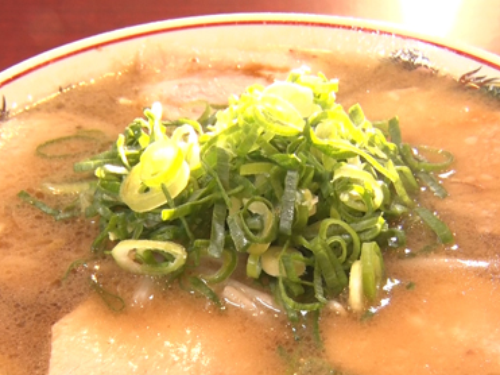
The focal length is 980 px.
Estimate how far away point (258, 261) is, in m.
0.26
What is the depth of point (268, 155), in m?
0.27
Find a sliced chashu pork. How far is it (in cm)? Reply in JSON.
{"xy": [163, 366], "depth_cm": 24.1}
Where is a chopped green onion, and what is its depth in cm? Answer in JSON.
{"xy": [258, 194], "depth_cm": 26.4}
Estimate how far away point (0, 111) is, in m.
0.33
